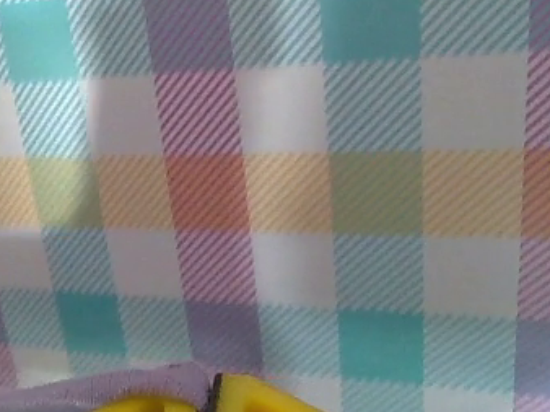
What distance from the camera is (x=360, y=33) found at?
58.8 cm

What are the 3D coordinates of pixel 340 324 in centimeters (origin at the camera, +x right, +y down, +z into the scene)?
(6.9, 12.7, 70.7)

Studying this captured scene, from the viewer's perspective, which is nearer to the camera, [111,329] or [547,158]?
[547,158]

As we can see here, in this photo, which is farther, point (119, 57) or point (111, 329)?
point (111, 329)

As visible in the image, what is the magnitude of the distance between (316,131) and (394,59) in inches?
3.90

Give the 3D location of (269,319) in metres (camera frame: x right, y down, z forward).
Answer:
(-0.008, 0.126, 0.725)

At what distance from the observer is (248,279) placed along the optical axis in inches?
27.98

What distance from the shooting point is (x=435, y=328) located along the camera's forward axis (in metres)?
0.685

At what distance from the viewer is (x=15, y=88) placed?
0.682 m

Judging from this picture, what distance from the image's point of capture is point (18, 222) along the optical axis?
29.54 inches

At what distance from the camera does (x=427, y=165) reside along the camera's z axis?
0.623 m

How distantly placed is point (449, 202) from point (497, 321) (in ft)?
0.439

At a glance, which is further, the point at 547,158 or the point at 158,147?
the point at 158,147

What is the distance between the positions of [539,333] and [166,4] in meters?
0.487

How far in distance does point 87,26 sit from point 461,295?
46.7cm

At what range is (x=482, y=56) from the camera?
57.6 centimetres

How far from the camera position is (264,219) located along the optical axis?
67.8cm

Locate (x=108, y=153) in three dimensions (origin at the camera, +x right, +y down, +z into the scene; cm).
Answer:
(-18.4, -5.7, 68.8)

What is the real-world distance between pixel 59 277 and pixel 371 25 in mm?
470

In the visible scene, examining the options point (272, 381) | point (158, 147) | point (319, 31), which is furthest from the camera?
point (272, 381)

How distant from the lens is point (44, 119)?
0.689 meters

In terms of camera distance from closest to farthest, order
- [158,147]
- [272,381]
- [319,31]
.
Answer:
[319,31] → [158,147] → [272,381]

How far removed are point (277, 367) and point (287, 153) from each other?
0.256 m
